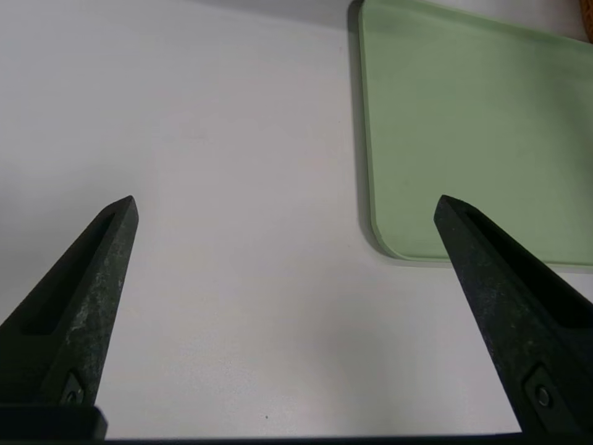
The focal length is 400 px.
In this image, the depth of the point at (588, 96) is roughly 489mm.
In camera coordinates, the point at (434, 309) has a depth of 357mm.
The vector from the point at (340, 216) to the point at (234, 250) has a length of 97mm.
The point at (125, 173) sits 283mm from the camera.
